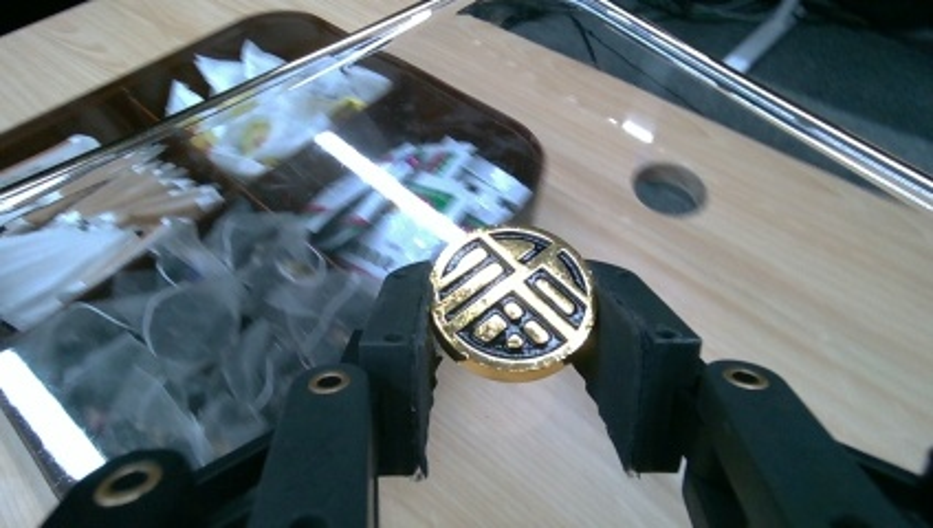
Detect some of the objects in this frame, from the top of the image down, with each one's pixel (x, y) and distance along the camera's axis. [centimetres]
brown plastic tray: [419, 108], 29.7 cm
white yellow wrapper: [247, 139], 28.4 cm
clear acrylic lid: [174, 273], 22.7 cm

